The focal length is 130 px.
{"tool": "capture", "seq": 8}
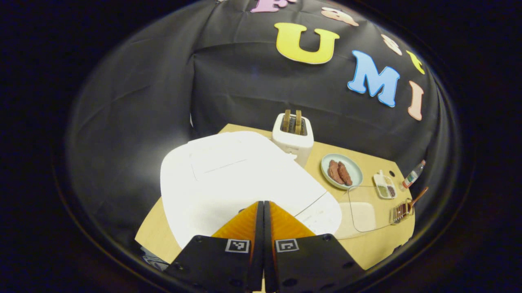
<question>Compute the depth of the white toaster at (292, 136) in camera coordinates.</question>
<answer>40.1 centimeters.</answer>
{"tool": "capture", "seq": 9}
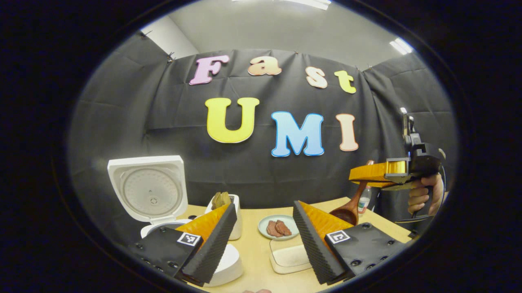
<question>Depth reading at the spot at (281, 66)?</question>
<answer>80.9 centimeters.</answer>
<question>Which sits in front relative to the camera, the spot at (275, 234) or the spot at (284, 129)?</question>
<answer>The spot at (275, 234).</answer>
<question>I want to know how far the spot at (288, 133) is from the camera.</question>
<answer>81.8 centimeters.</answer>
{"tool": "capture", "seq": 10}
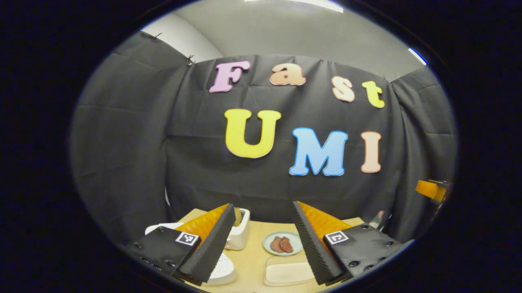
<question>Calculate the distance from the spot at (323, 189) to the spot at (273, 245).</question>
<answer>41.4 centimeters.</answer>
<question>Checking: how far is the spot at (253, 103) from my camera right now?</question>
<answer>67.0 centimeters.</answer>
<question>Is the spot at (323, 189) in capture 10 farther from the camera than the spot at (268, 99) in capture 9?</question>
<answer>No.</answer>
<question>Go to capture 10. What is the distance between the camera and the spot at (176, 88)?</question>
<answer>70.1 centimeters.</answer>
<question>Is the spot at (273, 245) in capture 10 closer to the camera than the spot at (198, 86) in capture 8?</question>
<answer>Yes.</answer>
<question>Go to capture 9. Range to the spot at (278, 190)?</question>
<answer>82.2 centimeters.</answer>
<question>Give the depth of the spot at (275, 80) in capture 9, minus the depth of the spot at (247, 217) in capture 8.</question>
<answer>71.4 centimeters.</answer>
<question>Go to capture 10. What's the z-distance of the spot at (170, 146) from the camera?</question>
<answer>70.0 centimeters.</answer>
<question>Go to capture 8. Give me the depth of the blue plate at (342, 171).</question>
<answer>47.8 centimeters.</answer>
